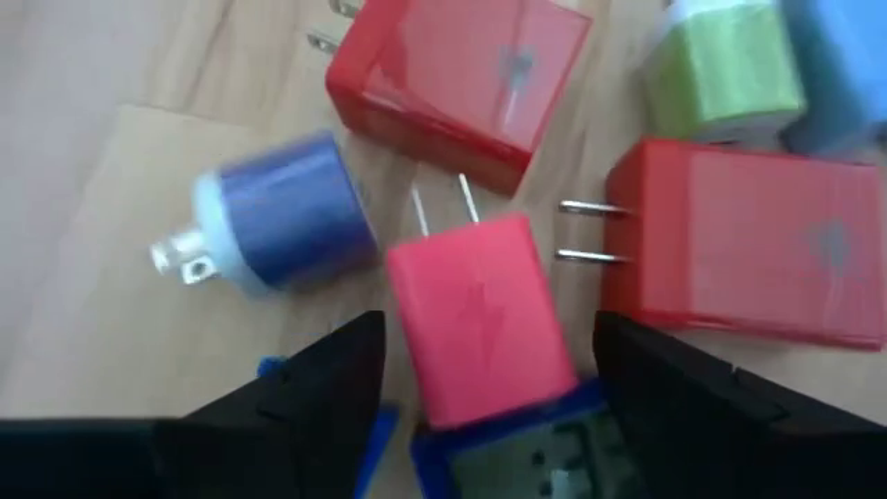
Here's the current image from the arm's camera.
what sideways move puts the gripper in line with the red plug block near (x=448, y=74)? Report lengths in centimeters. 1.0 cm left
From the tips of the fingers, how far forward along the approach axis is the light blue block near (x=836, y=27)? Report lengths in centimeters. approximately 2.2 cm
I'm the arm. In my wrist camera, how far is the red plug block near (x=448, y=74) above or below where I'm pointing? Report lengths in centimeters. 5.8 cm up
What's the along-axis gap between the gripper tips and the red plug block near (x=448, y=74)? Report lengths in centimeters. approximately 1.5 cm
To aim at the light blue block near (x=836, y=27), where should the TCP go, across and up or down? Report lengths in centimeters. 8.2 cm right, 6.8 cm up
